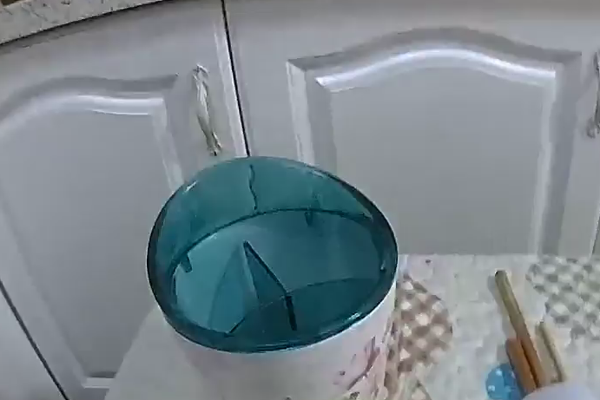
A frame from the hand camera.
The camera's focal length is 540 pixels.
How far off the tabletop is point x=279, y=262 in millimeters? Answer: Its height is 87 mm.
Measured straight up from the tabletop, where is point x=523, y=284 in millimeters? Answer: It's 0 mm up.
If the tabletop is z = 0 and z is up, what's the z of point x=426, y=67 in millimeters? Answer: It's 107 mm up.
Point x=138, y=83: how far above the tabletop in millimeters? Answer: Its height is 125 mm.
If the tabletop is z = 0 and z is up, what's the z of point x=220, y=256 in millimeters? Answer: It's 99 mm up.
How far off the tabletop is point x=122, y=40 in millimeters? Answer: It's 179 mm up.
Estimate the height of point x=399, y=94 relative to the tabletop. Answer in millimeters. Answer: Its height is 77 mm.
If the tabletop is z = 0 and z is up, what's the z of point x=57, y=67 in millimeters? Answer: Its height is 167 mm.
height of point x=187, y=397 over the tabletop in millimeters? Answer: Its height is 0 mm.
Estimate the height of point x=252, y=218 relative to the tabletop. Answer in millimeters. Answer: It's 109 mm up.
